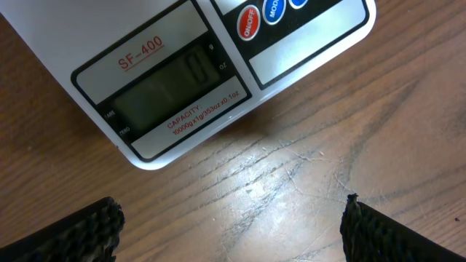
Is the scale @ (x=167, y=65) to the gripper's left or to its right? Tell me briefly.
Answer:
Relative to the end effector, the scale @ (x=167, y=65) falls on the left.
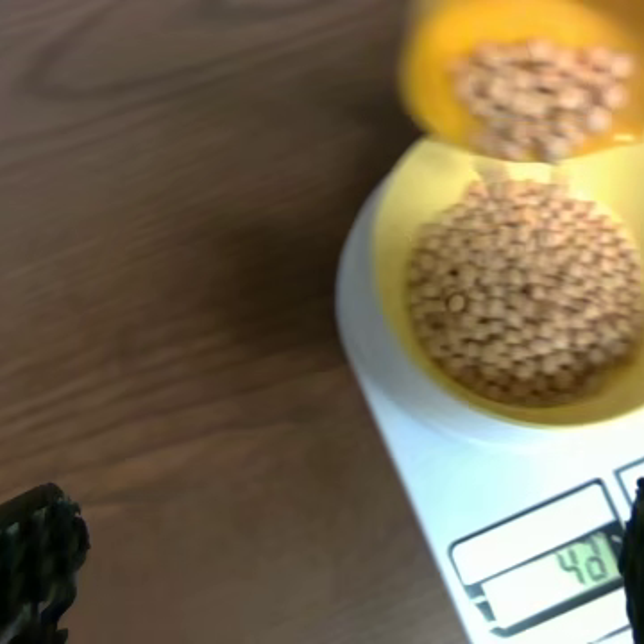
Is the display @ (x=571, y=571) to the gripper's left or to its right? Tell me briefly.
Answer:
Relative to the end effector, the display @ (x=571, y=571) falls on the right.
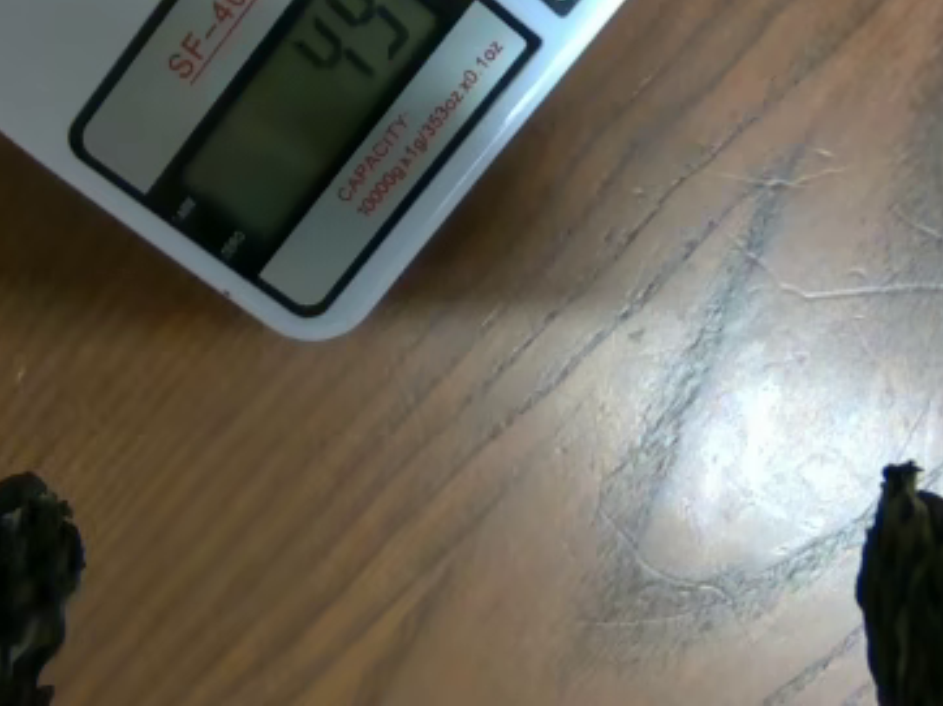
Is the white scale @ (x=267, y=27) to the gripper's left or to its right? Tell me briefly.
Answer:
Relative to the end effector, the white scale @ (x=267, y=27) falls on the left.
